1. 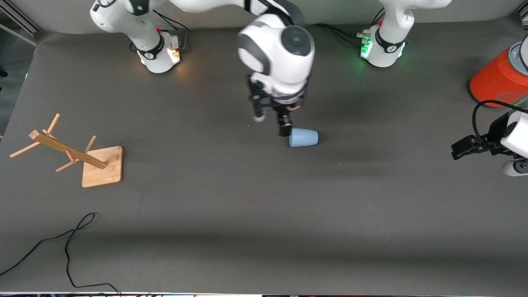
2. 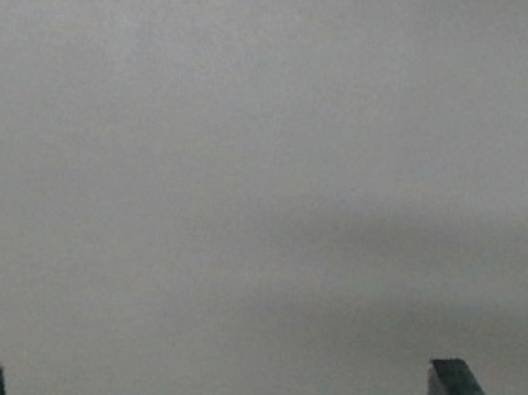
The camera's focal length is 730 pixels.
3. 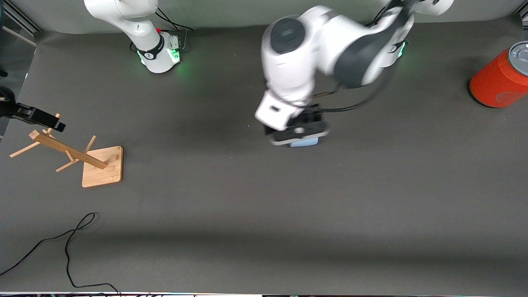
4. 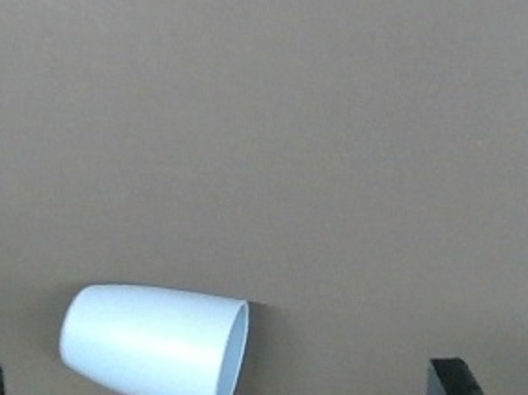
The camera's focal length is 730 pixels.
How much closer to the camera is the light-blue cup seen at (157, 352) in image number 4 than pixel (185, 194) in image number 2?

10.9 cm

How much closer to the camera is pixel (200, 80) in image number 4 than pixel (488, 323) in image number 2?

7.6 cm

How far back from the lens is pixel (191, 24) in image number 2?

53.0 cm

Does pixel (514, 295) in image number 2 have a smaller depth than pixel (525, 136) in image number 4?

no

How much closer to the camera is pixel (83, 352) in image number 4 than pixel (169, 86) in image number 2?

7.9 cm

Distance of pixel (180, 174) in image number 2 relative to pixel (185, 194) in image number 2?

1.6 cm

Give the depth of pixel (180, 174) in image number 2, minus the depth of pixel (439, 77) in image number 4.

7.8 cm

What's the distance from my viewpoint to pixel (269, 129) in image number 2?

54.3 cm

